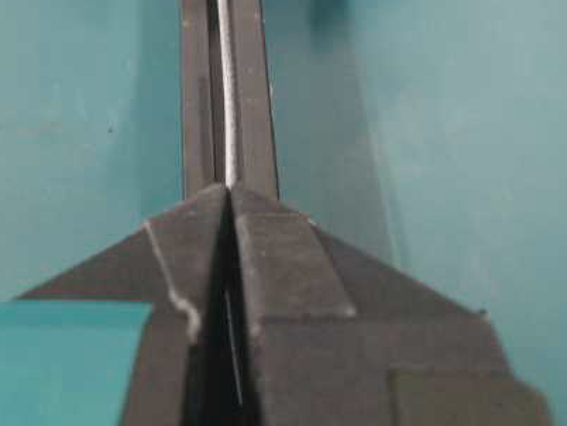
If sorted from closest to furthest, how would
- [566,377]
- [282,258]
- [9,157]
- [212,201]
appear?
[282,258]
[212,201]
[566,377]
[9,157]

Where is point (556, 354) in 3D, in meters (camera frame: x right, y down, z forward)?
(0.061, 0.032, 0.209)

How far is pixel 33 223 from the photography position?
223 millimetres

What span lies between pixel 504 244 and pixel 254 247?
0.416 feet

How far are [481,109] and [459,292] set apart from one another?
5.7 cm

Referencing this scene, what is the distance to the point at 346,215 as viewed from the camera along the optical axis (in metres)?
0.228

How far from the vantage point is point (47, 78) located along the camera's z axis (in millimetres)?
248

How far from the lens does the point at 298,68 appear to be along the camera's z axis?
254 millimetres

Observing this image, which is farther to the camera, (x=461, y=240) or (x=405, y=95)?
(x=405, y=95)

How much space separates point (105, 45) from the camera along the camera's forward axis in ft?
0.835

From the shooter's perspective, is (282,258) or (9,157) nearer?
(282,258)

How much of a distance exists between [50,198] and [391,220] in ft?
0.279

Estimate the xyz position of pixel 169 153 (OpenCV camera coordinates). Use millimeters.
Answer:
(-29, -15, 236)

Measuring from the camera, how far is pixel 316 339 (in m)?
0.082

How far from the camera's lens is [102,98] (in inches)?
9.62

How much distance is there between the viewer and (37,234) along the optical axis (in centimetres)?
22.1

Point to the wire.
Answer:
[227, 90]

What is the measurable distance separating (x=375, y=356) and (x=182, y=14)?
0.492 feet
